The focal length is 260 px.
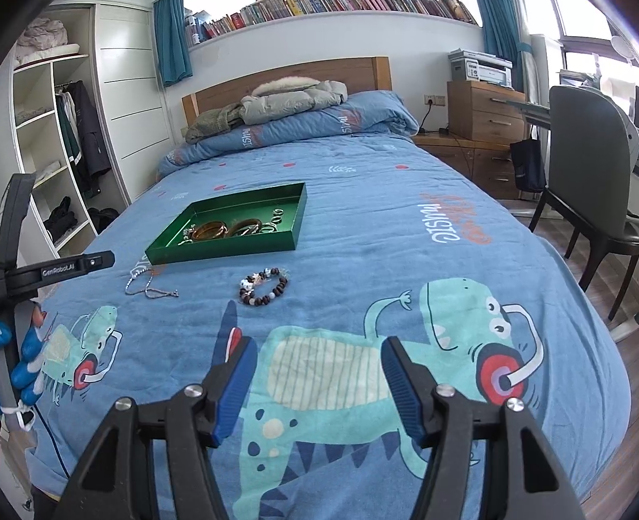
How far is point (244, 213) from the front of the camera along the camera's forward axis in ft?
1.785

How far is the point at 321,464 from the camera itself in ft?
0.517

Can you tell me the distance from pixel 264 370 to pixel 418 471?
17.5cm

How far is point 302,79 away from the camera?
4.302 feet

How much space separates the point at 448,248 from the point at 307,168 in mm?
578

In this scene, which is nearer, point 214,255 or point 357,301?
point 357,301

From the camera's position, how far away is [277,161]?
0.947m

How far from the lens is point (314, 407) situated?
0.196 metres

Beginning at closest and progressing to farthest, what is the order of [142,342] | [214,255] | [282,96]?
[142,342], [214,255], [282,96]

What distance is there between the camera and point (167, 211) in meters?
0.691

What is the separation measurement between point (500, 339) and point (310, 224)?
35.5cm

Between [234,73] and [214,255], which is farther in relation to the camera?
[234,73]

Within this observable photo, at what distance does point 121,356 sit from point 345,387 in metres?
0.314

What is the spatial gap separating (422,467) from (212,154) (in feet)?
5.280

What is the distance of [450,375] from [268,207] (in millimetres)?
476

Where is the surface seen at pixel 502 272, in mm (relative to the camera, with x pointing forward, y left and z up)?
(284, -250, -13)

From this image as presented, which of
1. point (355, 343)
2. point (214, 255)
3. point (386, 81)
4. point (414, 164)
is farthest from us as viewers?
point (386, 81)

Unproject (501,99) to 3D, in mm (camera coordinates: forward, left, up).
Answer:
(1109, -1202, 1090)

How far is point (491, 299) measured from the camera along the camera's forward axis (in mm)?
250

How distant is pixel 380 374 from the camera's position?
21.4cm

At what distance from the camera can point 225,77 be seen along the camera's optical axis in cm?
148.8

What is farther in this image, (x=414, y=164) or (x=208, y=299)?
(x=414, y=164)

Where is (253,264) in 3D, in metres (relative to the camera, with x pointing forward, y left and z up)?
(0.374, 0.099, -0.007)
